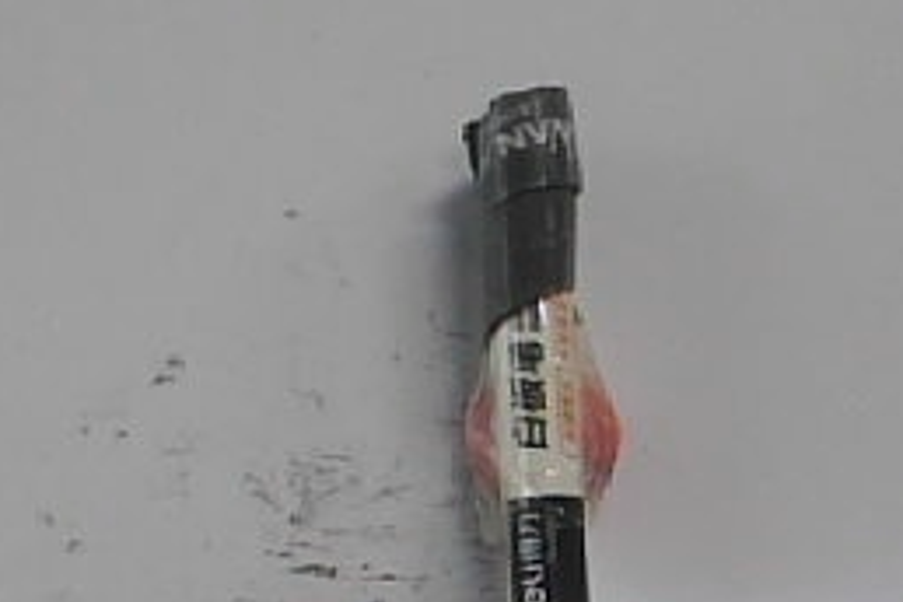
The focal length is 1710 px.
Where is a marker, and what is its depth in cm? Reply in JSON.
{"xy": [537, 421], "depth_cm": 31.5}
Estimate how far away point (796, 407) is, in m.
0.341
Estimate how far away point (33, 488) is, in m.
0.341
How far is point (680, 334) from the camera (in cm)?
34.4
